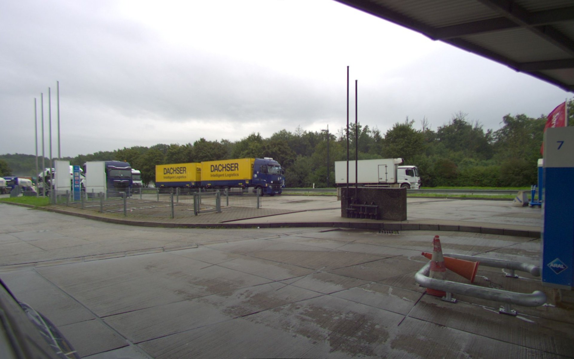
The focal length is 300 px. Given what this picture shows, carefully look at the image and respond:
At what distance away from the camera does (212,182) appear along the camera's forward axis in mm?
34792

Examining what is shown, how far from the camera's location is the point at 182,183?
124 ft

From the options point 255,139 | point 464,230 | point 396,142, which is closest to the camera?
point 464,230

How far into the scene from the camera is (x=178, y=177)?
125 ft

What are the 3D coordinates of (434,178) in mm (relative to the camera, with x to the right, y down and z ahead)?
(21313, 37, 41920)

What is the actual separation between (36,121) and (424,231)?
120 ft

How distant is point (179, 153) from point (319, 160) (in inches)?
1206

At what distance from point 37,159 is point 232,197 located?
1035 inches

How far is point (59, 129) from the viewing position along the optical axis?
995 inches

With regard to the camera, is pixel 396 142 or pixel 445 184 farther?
pixel 396 142

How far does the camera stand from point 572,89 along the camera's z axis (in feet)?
50.5

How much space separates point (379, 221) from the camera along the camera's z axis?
31.8ft

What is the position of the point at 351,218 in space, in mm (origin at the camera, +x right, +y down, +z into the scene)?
(2395, 1364, 10348)

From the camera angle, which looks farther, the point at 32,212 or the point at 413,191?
the point at 413,191

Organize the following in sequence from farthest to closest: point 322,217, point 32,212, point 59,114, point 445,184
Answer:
point 445,184 > point 59,114 > point 32,212 > point 322,217

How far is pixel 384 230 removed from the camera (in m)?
9.23

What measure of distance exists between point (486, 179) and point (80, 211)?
43061 millimetres

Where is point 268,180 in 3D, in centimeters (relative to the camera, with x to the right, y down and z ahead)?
(-139, 25, 3024)

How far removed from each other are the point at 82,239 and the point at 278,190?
23.9 metres

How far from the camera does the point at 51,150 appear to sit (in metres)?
26.8

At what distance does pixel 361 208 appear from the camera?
1035cm

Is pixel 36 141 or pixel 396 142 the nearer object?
pixel 36 141

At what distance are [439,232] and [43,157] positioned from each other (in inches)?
1331
